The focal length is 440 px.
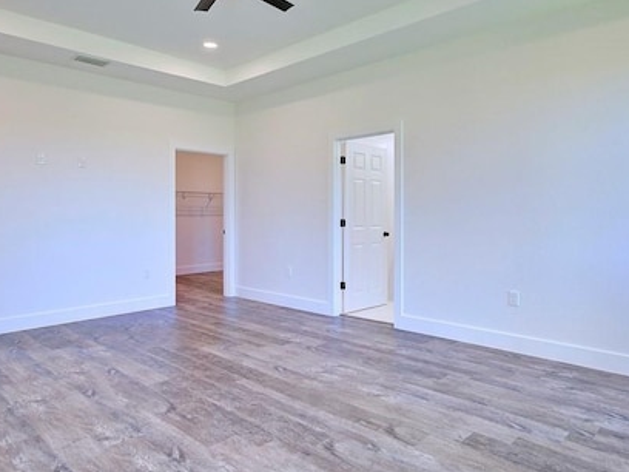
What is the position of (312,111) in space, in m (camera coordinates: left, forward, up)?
(0.02, 5.53, 1.58)

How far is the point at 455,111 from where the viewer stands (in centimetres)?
420

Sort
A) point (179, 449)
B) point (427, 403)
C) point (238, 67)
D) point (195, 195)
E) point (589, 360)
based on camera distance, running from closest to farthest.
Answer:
1. point (179, 449)
2. point (427, 403)
3. point (589, 360)
4. point (238, 67)
5. point (195, 195)

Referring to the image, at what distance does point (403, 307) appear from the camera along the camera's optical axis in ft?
15.4

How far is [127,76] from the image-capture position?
5280 millimetres

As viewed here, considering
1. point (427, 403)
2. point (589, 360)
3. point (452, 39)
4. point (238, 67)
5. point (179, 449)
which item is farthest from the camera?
point (238, 67)

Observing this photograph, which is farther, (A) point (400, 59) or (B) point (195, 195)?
(B) point (195, 195)

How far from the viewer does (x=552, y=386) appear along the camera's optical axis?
3160mm

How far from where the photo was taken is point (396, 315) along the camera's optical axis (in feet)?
15.6

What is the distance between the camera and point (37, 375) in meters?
3.49

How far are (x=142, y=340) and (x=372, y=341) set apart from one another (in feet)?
7.34

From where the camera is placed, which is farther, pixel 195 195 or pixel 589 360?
pixel 195 195

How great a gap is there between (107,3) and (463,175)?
3.58 metres

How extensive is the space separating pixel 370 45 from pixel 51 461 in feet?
13.4

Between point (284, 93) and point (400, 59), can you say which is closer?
point (400, 59)

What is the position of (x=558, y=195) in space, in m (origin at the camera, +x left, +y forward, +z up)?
(-2.02, 3.59, 0.34)

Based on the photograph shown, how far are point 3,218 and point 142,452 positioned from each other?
3495 mm

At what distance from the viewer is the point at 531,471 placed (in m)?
2.15

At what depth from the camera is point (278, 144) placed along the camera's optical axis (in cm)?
598

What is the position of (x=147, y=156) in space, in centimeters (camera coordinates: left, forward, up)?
(213, 568, 103)

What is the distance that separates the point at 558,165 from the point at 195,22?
3554mm

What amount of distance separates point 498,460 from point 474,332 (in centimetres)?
200

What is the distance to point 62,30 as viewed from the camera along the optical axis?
4349mm
